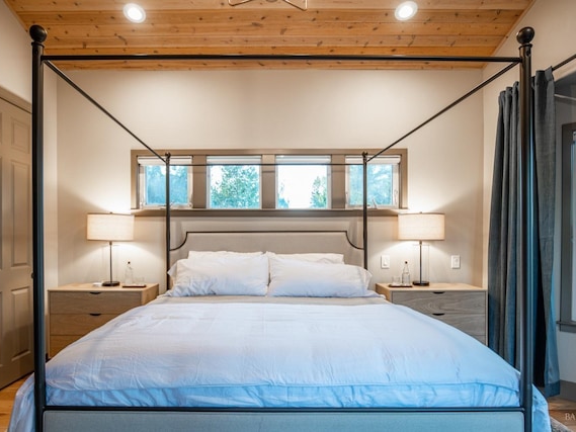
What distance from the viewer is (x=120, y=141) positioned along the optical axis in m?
3.50

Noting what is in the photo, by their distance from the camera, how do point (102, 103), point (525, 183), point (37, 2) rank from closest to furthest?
point (525, 183), point (37, 2), point (102, 103)

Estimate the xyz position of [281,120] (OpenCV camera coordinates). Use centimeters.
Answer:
(-7, -96, 355)

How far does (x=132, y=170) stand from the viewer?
3484 millimetres

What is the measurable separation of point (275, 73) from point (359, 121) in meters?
0.98

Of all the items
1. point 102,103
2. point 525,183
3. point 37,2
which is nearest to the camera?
point 525,183

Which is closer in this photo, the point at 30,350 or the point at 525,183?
the point at 525,183

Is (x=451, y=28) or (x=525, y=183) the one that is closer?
(x=525, y=183)

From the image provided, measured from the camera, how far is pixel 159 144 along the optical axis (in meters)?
3.51

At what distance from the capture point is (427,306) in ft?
10.2

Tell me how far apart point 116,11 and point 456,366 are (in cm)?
357

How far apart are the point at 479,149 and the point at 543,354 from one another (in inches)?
76.2

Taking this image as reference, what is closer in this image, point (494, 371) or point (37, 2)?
point (494, 371)

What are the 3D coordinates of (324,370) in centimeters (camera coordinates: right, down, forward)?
(14, 61, 139)

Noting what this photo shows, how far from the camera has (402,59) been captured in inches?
60.2

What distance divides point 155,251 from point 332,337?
2.44 metres

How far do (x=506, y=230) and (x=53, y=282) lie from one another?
165 inches

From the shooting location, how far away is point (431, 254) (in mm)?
3581

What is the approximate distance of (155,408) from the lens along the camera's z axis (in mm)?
1342

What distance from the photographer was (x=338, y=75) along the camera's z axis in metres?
3.58

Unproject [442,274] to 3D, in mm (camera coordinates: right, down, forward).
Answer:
(1546, 588, 3576)

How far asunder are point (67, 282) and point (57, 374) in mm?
2435

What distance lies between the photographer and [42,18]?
3.03 meters
